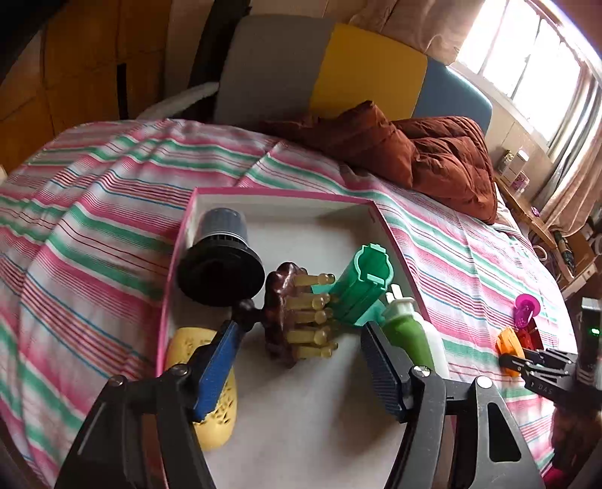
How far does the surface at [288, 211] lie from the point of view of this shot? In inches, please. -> Measured from the camera, the surface at [288, 211] is 9.1 inches away.
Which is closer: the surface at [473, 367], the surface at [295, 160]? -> In the depth comparison of the surface at [473, 367] and the surface at [295, 160], the closer one is the surface at [473, 367].
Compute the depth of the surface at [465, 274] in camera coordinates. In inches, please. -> The camera sees the surface at [465, 274] at a depth of 10.6 inches.
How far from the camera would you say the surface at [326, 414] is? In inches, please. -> As far as I can tell, the surface at [326, 414] is 5.2 inches from the camera.
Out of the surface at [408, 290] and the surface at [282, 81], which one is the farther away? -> Between the surface at [408, 290] and the surface at [282, 81], the more distant from the lens is the surface at [282, 81].
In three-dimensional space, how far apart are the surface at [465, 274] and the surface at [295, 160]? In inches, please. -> The distance from the surface at [465, 274] to the surface at [295, 160] is 11.8 inches.
